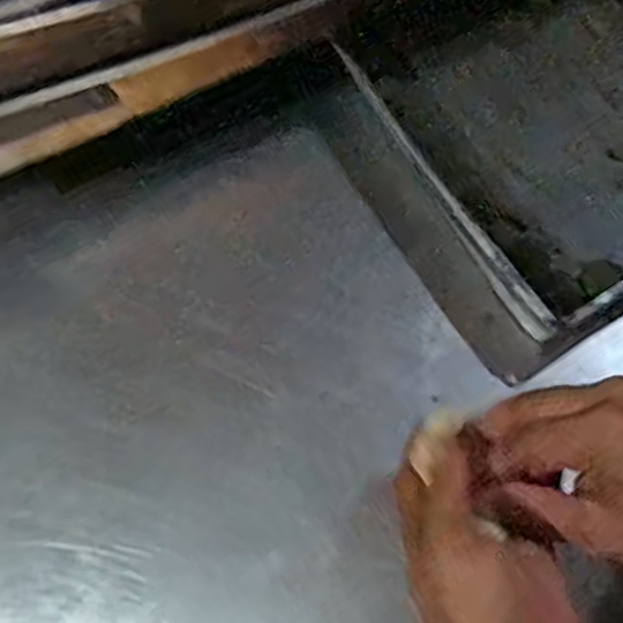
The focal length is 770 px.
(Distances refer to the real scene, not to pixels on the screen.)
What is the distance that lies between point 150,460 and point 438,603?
25.5cm

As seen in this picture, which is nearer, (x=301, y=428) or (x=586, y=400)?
(x=586, y=400)

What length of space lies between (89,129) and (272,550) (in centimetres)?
28.6

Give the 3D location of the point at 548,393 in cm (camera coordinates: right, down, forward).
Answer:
(11.7, 4.0, 38.0)

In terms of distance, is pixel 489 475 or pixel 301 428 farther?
pixel 301 428

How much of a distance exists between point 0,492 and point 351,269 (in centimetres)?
25.7

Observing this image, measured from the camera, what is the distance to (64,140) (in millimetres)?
518

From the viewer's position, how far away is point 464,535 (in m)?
0.34

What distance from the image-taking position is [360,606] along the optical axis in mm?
492

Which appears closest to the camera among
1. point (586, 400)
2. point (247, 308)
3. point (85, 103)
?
point (586, 400)

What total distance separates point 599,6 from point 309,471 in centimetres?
40.8

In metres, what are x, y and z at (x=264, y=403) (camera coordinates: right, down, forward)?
(-0.027, 0.055, 0.530)

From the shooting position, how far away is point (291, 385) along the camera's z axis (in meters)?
0.53

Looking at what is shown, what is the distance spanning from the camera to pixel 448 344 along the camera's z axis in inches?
20.53

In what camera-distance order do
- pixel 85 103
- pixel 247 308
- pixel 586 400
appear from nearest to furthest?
pixel 586 400 < pixel 85 103 < pixel 247 308

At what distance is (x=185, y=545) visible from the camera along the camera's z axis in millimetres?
520

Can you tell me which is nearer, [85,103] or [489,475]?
[489,475]

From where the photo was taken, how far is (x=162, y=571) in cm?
51.7

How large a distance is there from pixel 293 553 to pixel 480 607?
0.19 meters

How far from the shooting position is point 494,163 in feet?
1.80

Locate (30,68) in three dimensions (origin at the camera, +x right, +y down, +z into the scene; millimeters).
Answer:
(-163, -144, 464)

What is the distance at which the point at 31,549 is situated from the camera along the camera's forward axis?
531 mm

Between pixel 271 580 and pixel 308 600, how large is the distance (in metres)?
0.03
